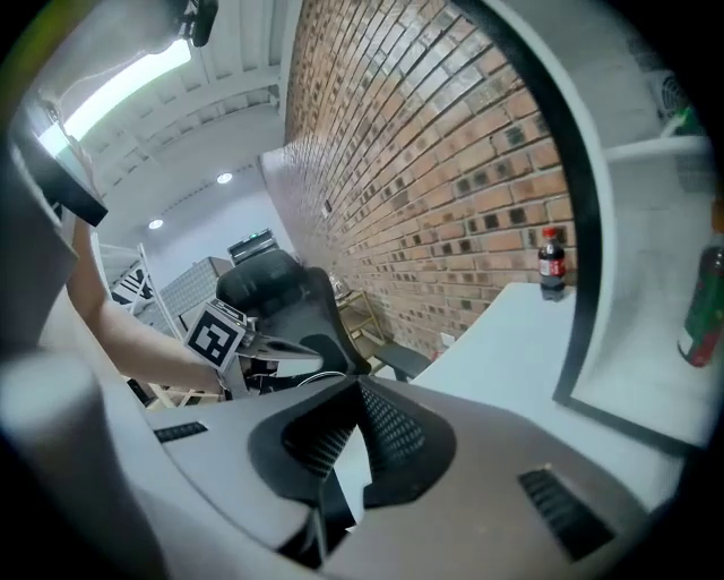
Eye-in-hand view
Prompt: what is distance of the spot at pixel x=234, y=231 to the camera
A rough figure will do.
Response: The spot at pixel x=234, y=231 lies at roughly 384 cm from the camera.

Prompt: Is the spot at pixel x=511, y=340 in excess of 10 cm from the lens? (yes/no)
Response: yes

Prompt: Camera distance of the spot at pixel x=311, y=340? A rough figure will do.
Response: The depth at the spot at pixel x=311, y=340 is 66 cm.

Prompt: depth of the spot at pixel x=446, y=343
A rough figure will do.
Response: The distance between the lens and the spot at pixel x=446, y=343 is 83 cm.

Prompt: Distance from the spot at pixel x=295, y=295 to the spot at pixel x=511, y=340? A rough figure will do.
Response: From the spot at pixel x=511, y=340 to the spot at pixel x=295, y=295 it is 68 cm.

